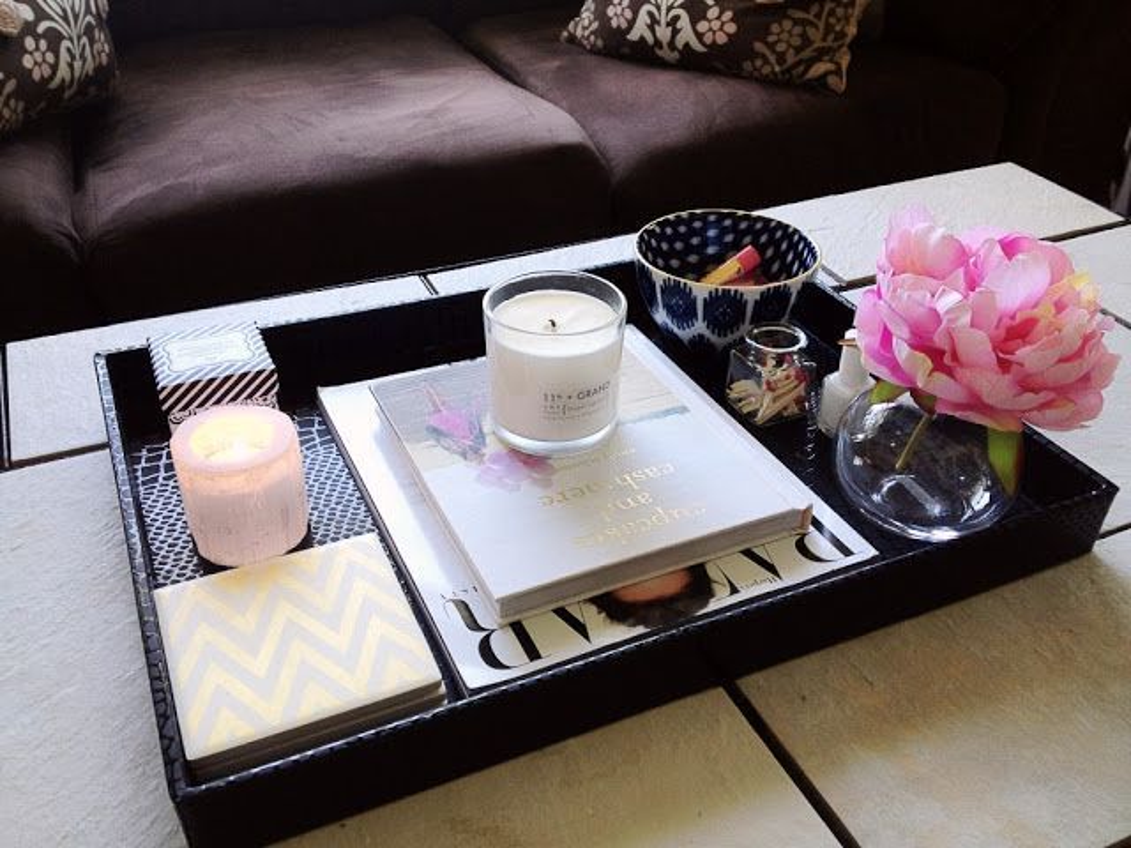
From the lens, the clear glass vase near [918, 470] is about 949 mm away.
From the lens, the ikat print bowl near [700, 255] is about 1136 mm away.
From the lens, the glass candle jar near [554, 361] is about 938 mm away.
